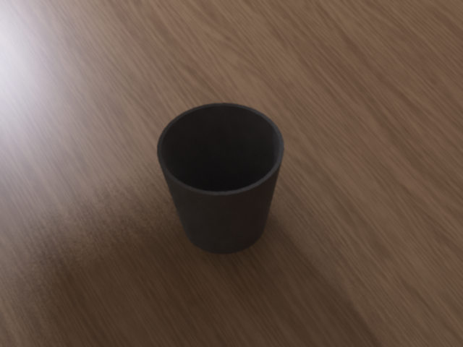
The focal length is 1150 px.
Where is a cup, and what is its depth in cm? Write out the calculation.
Location: (221, 164)
Endpoints: (196, 245), (232, 103)
Size in the image = √((232 - 196)² + (245 - 103)²) = 146 px
True size ≈ 10.9 cm
Distance from the camera = focal length · true size / size in the image = 1150 · 10.9 / 146 = 85.9 cm
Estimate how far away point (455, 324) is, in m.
0.808
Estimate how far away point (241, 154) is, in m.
0.870
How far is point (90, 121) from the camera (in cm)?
95.6
